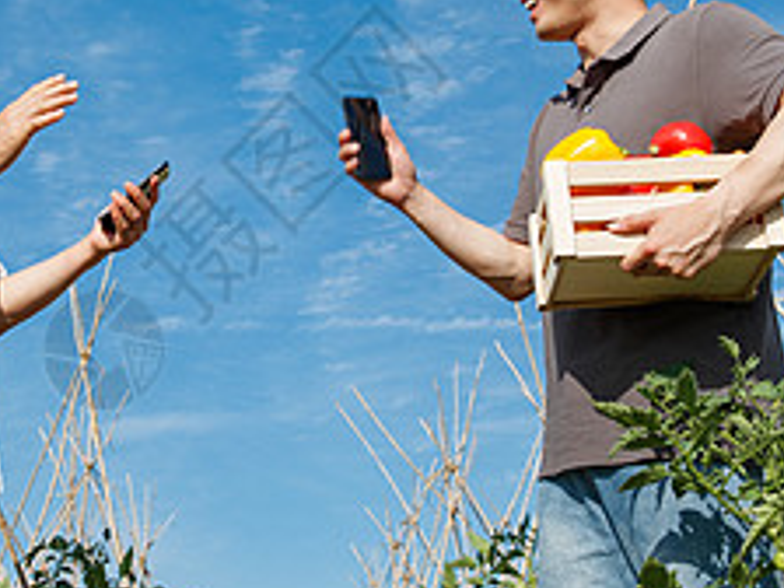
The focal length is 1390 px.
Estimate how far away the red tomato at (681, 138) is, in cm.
174.0
